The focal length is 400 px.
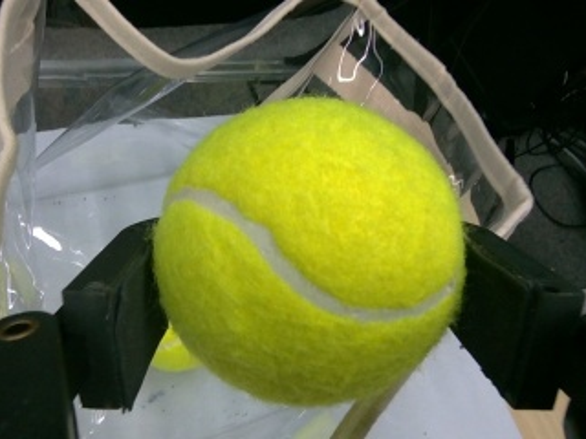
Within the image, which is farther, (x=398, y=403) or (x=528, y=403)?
(x=398, y=403)

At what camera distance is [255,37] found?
19.3 cm

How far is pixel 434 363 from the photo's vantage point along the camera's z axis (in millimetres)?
341

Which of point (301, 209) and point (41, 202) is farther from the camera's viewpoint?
point (41, 202)

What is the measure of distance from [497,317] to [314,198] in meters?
0.045

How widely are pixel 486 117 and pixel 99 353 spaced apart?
1634 mm

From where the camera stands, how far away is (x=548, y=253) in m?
1.355

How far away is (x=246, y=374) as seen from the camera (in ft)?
0.226

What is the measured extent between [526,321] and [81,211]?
1.018 ft

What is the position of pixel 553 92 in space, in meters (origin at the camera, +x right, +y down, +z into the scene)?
(0.919, -0.450, 1.456)

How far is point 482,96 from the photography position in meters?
1.464

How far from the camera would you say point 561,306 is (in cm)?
6.9

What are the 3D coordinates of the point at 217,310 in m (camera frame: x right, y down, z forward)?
(-0.013, 0.015, 0.066)

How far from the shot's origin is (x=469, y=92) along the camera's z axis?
57.54 inches

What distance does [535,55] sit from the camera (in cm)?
128.1

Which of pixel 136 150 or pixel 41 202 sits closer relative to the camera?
pixel 41 202

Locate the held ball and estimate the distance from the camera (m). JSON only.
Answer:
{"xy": [312, 247], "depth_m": 0.060}

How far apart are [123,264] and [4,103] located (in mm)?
72
